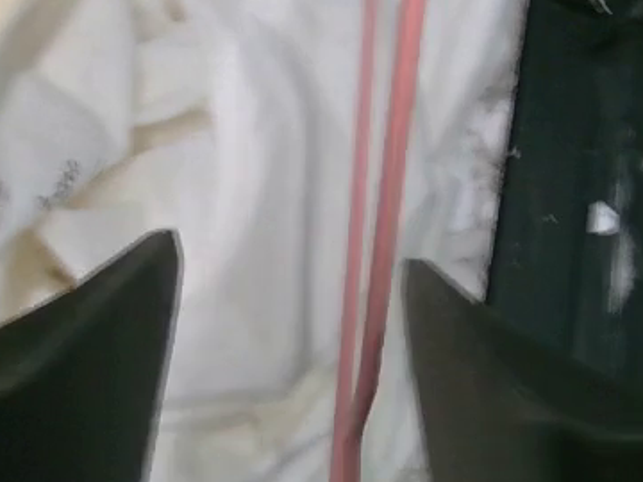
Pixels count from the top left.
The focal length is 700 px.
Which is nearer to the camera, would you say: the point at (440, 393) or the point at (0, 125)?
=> the point at (440, 393)
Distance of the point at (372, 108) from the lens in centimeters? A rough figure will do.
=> ~27 centimeters
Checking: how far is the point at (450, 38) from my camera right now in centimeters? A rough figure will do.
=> ~32 centimeters
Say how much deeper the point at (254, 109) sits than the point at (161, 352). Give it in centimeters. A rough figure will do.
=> ~11 centimeters
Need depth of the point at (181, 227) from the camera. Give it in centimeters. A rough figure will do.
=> ~26 centimeters
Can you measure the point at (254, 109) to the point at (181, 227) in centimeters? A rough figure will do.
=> ~5 centimeters
